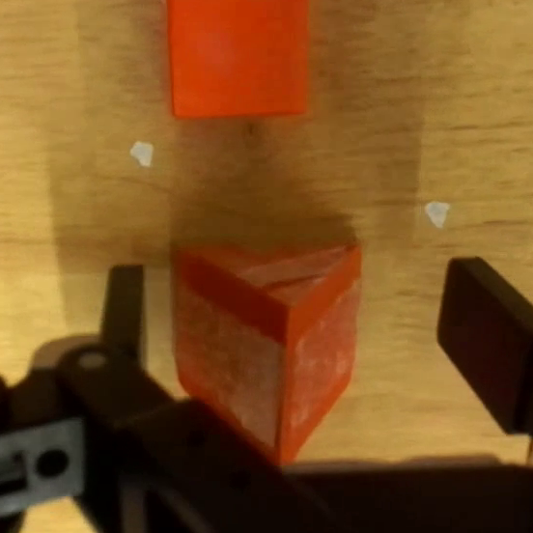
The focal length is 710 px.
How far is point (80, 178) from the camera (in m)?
0.176
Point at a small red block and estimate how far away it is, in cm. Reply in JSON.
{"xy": [238, 32], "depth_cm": 14.9}
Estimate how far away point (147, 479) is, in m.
0.089
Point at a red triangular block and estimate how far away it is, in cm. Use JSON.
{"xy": [233, 354], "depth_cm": 15.6}
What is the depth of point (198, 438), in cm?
9.0
